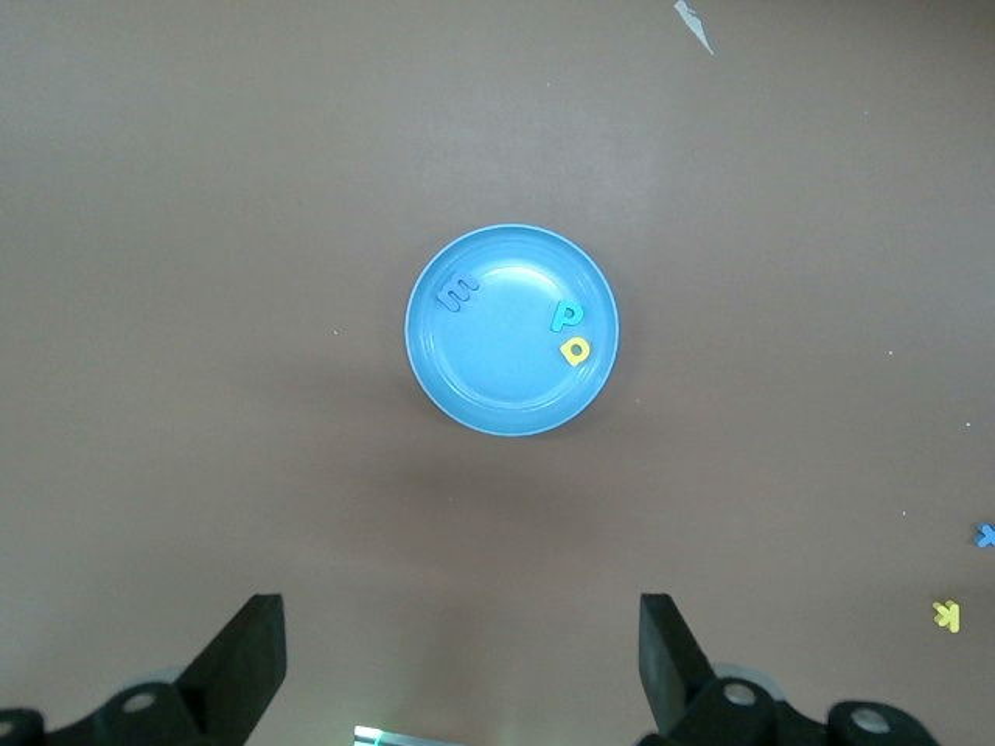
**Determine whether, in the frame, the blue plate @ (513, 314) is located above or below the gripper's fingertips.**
Above

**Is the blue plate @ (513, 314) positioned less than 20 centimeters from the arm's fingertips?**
No

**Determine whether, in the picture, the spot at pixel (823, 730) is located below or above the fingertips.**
Below

